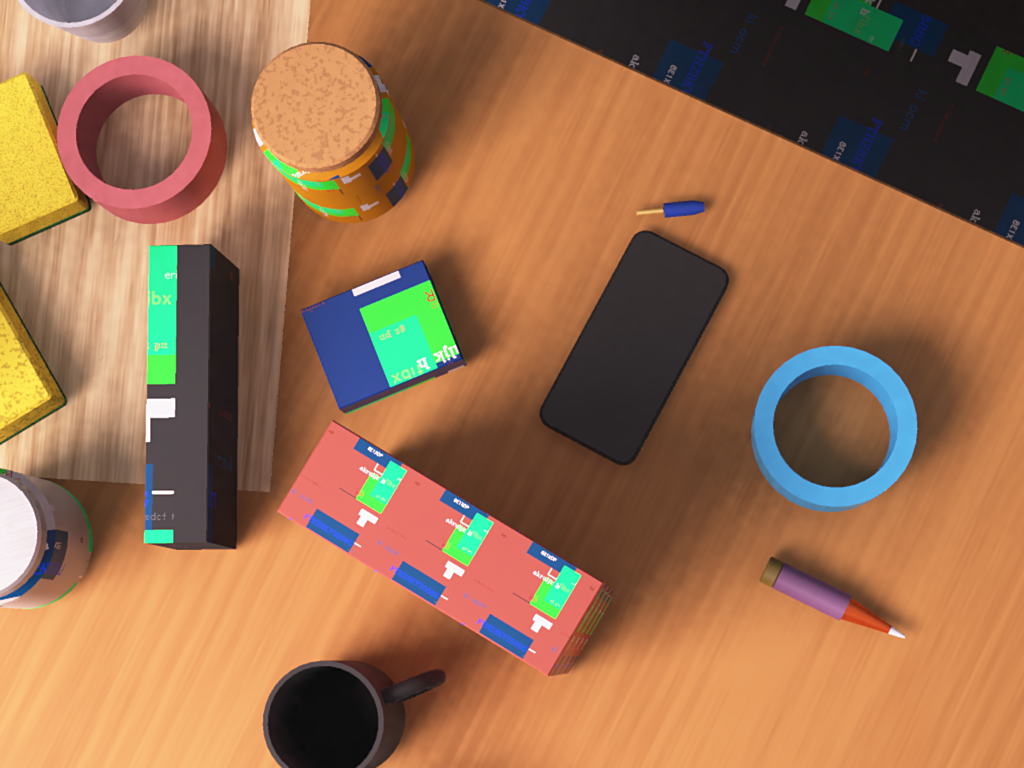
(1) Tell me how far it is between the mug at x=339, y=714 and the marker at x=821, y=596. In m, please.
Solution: 0.31 m
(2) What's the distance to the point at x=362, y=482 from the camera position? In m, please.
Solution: 1.13 m
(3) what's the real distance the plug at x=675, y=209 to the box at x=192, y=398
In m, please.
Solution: 0.33 m
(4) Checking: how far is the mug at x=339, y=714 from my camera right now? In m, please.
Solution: 1.32 m
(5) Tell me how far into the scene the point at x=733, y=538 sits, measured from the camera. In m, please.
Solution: 1.32 m
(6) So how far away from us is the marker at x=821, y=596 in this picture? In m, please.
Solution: 1.29 m
